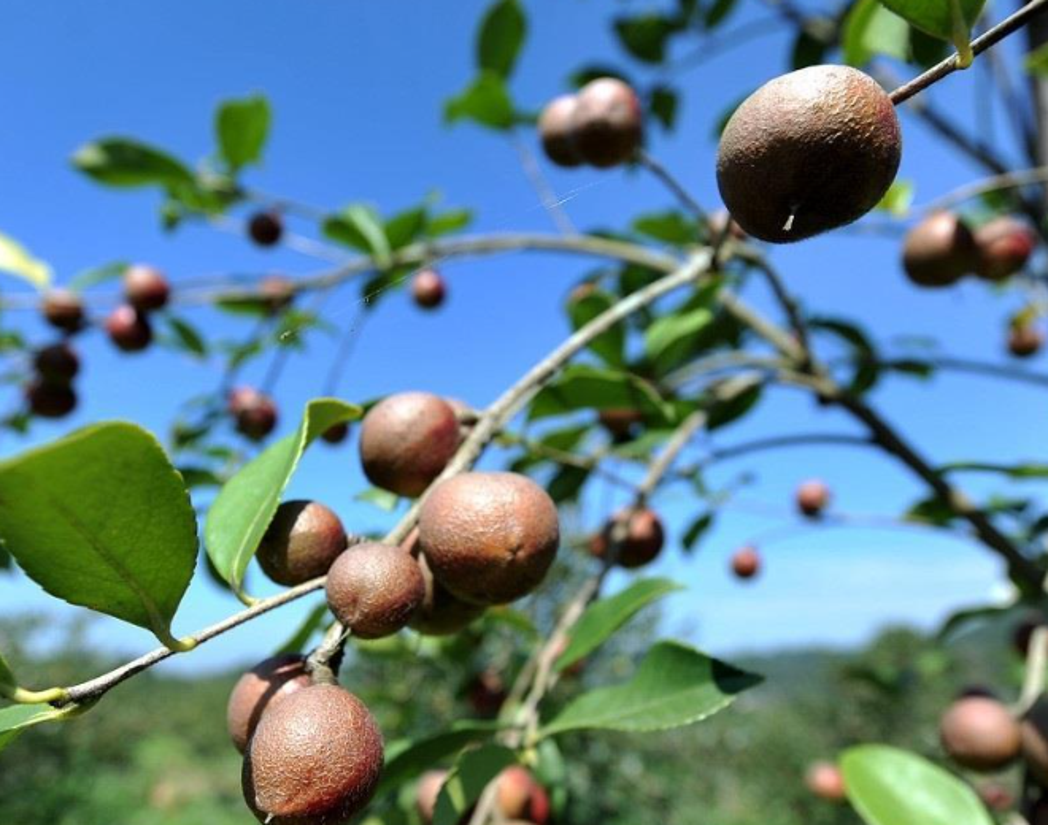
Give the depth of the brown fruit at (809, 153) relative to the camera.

The brown fruit at (809, 153) sits about 20.0 centimetres away.

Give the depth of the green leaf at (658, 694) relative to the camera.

The green leaf at (658, 694) sits about 30.0 centimetres away.

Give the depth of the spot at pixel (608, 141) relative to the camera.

The spot at pixel (608, 141) sits about 40.1 centimetres away.

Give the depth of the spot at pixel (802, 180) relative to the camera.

The spot at pixel (802, 180) sits about 20.3 centimetres away.

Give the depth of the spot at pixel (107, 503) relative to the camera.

The spot at pixel (107, 503) sits about 22.1 centimetres away.

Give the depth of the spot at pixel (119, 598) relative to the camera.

The spot at pixel (119, 598) sits about 23.7 centimetres away.

